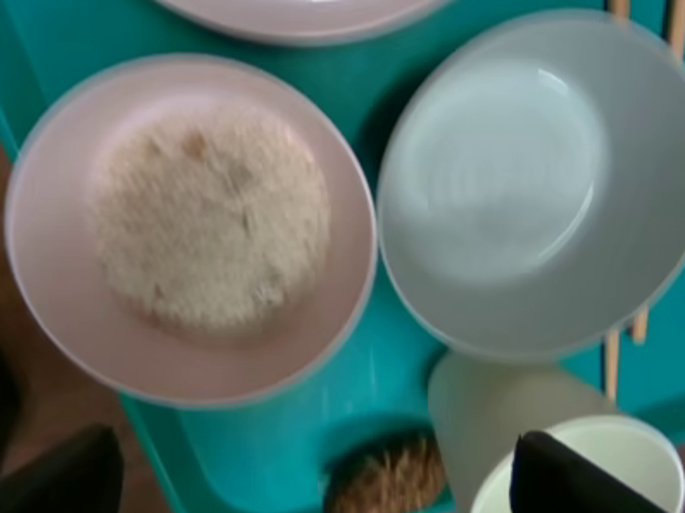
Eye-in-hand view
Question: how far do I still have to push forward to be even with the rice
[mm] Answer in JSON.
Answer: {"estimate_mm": 130}

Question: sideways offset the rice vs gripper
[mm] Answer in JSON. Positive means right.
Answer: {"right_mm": -40}

